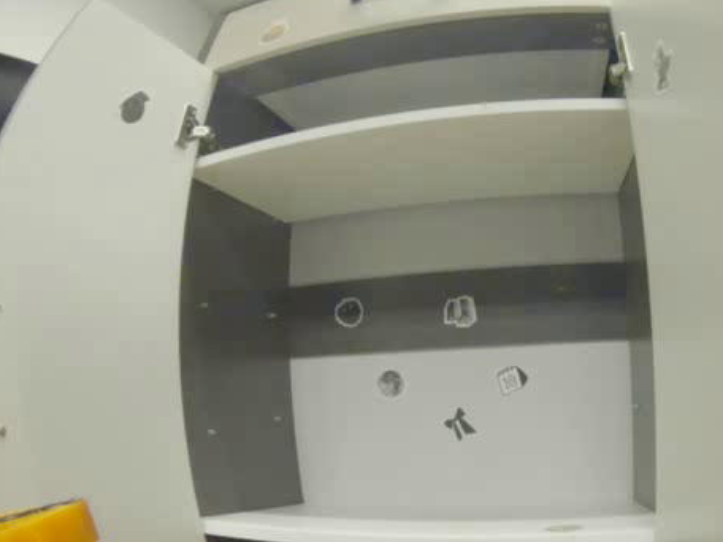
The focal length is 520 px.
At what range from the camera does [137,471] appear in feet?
1.516

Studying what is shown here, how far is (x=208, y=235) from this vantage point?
2.108 ft

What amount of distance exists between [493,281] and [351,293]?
219 mm

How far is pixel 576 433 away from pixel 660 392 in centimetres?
31.9

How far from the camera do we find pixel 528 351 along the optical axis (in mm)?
661

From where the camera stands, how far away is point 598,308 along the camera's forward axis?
62.8 centimetres

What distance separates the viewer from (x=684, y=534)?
0.802ft

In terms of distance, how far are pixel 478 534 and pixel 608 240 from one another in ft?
1.542

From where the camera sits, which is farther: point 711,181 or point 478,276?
point 478,276

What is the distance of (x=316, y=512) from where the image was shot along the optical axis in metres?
0.624

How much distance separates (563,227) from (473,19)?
350 millimetres

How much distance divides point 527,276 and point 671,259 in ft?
1.211

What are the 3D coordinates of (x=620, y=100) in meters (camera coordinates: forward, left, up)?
(0.420, -0.225, 0.200)

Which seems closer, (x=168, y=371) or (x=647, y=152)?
(x=647, y=152)

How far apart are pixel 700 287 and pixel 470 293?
462 millimetres

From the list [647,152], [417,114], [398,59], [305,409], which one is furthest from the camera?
[305,409]

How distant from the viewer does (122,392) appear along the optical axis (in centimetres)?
47.6

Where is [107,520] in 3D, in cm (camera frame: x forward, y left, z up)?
(40.3, 27.6, -24.1)

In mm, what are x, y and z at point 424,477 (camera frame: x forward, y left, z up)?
(689, -82, -345)

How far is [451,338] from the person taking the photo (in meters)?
0.709

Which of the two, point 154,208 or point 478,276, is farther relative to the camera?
point 478,276

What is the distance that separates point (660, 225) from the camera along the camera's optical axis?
33.9 centimetres

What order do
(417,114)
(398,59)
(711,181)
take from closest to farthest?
(711,181)
(417,114)
(398,59)
